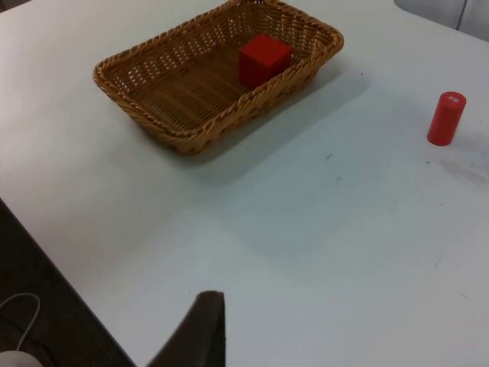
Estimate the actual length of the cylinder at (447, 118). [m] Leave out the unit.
0.066
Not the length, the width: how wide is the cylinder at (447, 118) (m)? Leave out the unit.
0.027
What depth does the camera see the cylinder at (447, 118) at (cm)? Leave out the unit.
53.1
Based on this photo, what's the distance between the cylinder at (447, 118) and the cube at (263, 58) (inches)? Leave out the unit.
9.0
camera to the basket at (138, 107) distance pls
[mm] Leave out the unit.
534
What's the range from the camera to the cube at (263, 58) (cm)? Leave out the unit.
58.5
